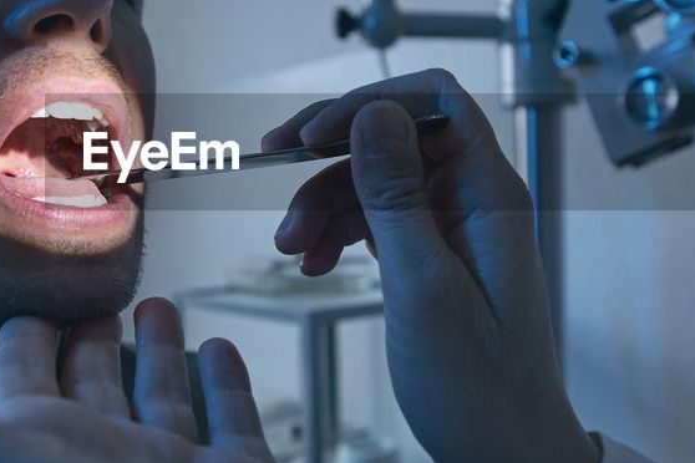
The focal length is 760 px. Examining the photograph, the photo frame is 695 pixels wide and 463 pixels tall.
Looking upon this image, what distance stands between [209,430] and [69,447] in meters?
0.12

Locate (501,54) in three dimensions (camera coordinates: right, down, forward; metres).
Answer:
(0.18, -0.21, 0.89)

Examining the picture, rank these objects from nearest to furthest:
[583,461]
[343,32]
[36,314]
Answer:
[36,314] → [583,461] → [343,32]

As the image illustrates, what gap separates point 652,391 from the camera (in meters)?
1.28

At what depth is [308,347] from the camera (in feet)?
4.04

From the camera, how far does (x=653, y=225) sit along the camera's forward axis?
125 centimetres

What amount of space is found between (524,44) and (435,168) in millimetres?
388

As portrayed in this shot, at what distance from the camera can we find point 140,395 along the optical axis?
1.27ft

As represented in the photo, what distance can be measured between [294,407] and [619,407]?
0.61m

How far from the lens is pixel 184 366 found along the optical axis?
0.42 meters

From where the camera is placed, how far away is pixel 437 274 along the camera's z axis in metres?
0.47

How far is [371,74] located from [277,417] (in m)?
0.72

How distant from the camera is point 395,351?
496 millimetres

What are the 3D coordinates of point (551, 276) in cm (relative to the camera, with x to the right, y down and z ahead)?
(22, 5, 88)

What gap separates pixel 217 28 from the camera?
134 centimetres

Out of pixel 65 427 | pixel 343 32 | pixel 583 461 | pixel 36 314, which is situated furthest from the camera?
pixel 343 32

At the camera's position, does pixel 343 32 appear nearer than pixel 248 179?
No

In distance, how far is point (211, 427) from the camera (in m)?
0.39

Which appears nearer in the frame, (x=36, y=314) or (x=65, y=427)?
(x=65, y=427)

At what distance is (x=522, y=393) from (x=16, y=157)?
13.5 inches

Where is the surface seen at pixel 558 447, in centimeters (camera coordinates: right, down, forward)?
(13, 13, 51)

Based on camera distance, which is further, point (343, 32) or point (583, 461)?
point (343, 32)

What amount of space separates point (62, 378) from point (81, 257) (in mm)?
88
